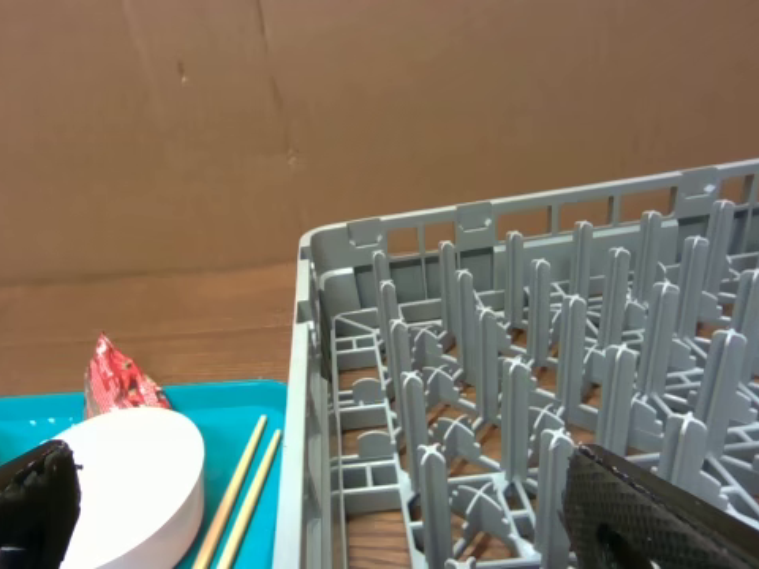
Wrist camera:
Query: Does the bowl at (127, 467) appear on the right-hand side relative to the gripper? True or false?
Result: false
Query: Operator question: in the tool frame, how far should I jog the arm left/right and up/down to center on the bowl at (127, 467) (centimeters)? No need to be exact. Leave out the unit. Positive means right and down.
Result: [-13, 18]
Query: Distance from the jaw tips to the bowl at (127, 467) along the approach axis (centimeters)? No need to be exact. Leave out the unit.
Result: 18
